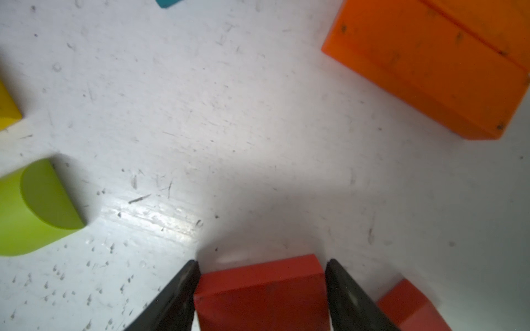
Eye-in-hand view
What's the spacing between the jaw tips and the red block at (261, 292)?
1.4 centimetres

